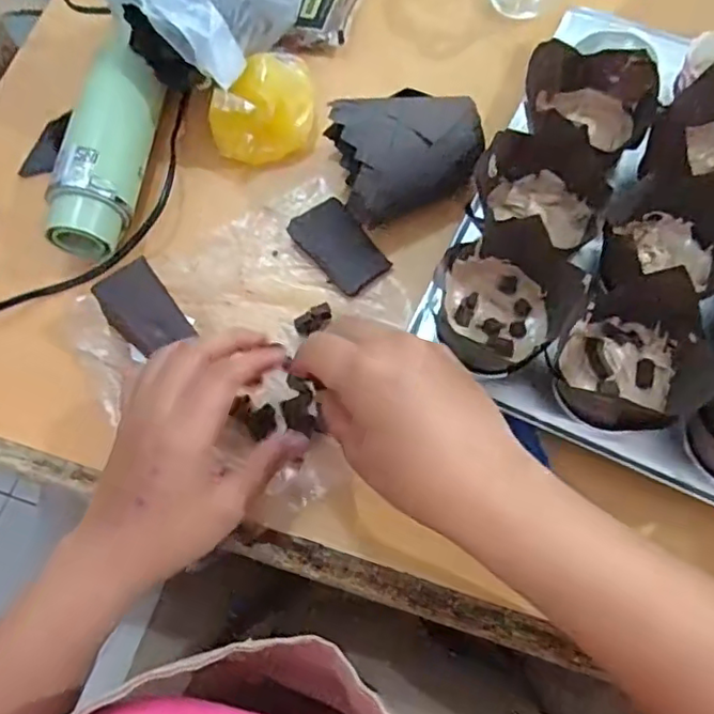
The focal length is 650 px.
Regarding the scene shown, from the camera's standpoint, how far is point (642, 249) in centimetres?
38.0

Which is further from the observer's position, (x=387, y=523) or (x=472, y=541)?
(x=387, y=523)

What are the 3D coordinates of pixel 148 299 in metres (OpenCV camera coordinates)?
(-0.129, -0.035, 0.399)

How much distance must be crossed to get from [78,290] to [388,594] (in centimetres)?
28.4

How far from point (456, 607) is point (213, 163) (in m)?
0.347

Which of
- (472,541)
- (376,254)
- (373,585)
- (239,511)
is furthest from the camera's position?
(376,254)

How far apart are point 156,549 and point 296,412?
0.376 feet

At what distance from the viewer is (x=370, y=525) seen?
0.371m

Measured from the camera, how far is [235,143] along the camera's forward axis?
457 millimetres

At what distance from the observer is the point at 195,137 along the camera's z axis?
0.484 m

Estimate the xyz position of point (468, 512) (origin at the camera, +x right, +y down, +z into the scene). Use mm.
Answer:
(48, 68, 281)

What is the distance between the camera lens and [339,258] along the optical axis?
44.0 centimetres

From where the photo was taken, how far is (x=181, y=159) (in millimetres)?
472

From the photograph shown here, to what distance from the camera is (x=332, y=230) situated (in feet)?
1.470

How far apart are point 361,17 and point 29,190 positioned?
294 mm

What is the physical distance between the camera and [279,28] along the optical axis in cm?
47.4

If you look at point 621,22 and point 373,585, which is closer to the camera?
point 373,585

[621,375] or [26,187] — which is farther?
[26,187]

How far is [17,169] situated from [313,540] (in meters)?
0.354

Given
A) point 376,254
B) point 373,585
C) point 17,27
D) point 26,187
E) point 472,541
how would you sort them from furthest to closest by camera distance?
point 17,27, point 26,187, point 376,254, point 373,585, point 472,541

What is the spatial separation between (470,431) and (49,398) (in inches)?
10.84

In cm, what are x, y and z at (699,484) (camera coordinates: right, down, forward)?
(18.9, 7.1, 35.7)

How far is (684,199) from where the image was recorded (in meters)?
0.393
